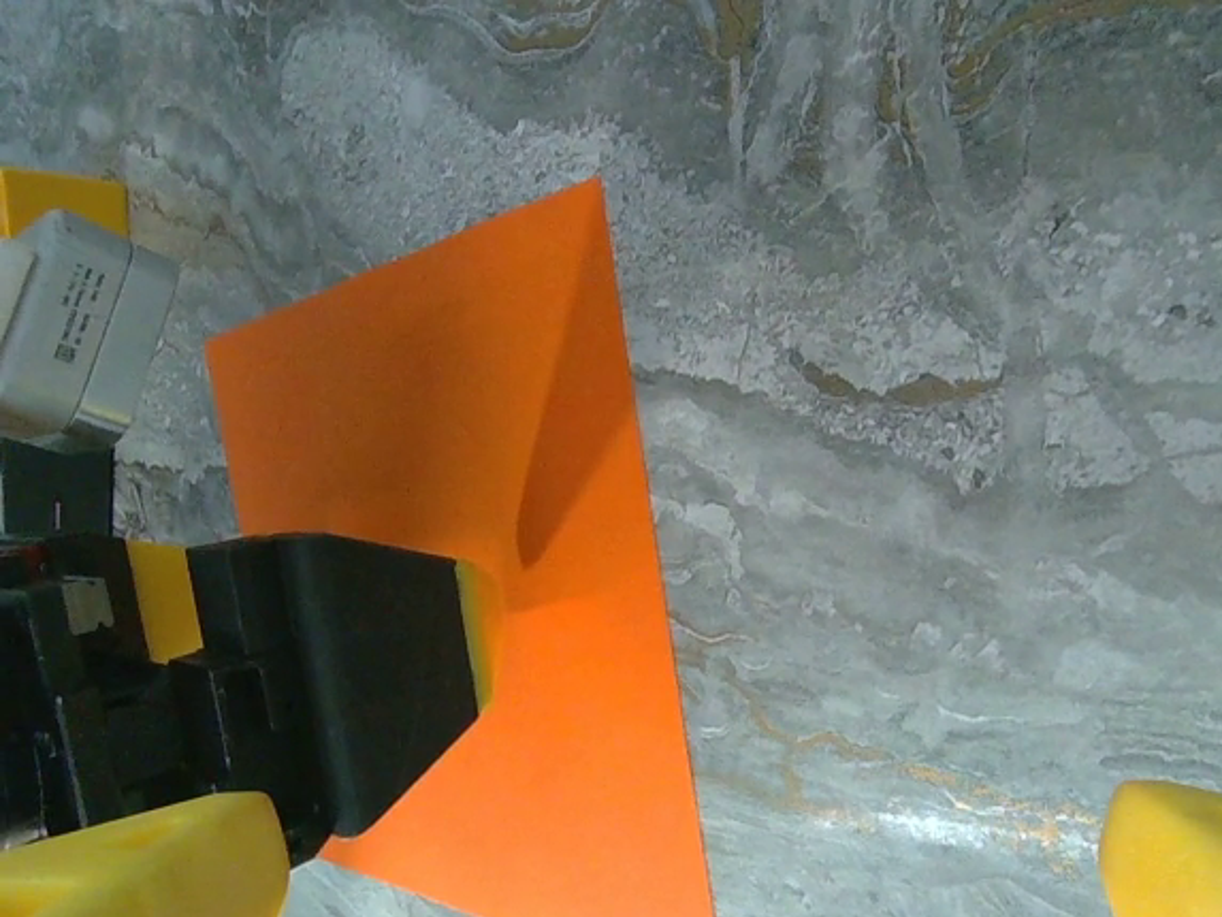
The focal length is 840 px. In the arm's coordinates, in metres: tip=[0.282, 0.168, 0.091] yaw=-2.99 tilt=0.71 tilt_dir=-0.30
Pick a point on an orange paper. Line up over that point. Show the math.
Orange paper: pixel (438, 406)
Spot straight below the gripper: (946, 653)
Gap right in the image ≈ -0.141 m
Gap up in the image ≈ 0.046 m
Image right, in the arm's axes = (cos(yaw), sin(yaw)) = (cos(-2.99), sin(-2.99)) = (-0.989, -0.151)
Image up, in the arm's axes = (-sin(yaw), cos(yaw)) = (0.151, -0.989)
Move = gap right × image right + gap up × image up = -0.141 × (-0.989, -0.151) + 0.046 × (0.151, -0.989) = (0.146, -0.024) m
Target = tip + move = (0.282, 0.168) + (0.146, -0.024) = (0.428, 0.144) m
Length of the move = √(0.146² + (-0.024)²) = 0.148 m
Lined up before the move (within 0.02 m)? 0.148 ≥ 0.02, so no
